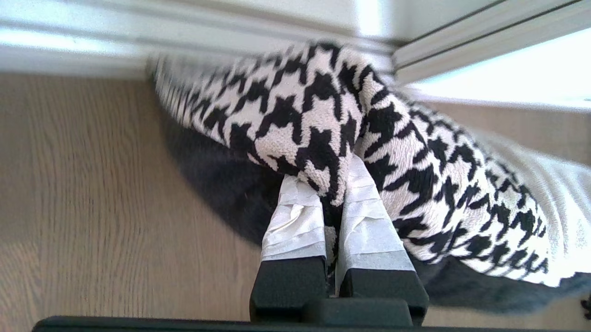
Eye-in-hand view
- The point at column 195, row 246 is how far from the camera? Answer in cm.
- Approximately 55.8 centimeters
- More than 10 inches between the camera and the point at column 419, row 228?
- No
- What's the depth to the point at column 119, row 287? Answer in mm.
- Approximately 503 millimeters
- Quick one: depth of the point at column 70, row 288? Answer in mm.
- Approximately 462 millimeters
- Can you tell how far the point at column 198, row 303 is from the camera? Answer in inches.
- Approximately 22.5 inches
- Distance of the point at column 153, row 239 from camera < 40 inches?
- Yes
